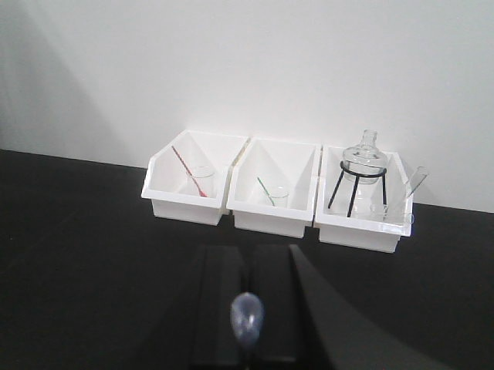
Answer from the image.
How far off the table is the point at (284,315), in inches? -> 12.9 inches
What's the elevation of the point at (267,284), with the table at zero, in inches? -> 12.9 inches
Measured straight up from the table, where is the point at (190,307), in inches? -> 12.9 inches
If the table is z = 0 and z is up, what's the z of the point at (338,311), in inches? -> 13.1 inches
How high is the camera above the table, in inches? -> 15.4 inches
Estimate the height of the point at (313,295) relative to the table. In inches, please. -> 13.0 inches
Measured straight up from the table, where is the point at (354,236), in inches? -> 1.1 inches
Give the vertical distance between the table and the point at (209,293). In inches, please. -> 12.9 inches
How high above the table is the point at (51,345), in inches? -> 0.0 inches
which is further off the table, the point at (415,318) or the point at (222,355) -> the point at (222,355)
